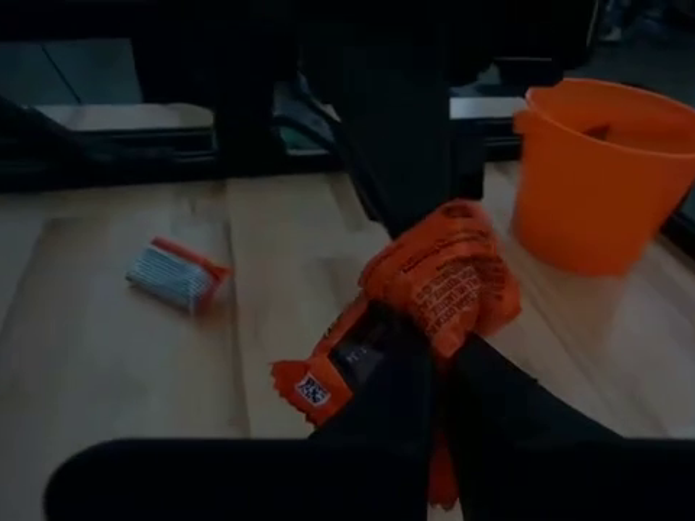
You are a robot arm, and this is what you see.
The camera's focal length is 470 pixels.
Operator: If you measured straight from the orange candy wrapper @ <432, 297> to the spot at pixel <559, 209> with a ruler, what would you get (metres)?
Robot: Just about 0.286 metres.
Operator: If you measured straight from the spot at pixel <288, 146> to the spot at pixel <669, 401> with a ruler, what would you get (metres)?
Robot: Just about 0.373 metres.
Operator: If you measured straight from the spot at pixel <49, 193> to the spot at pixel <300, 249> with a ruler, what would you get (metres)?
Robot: Just about 0.223 metres.
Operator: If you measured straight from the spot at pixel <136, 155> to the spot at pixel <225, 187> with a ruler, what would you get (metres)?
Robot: Just about 0.079 metres.
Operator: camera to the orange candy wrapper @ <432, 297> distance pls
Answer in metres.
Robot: About 0.095 metres from the camera.
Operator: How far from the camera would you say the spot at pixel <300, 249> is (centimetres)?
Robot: Roughly 37.5 centimetres.
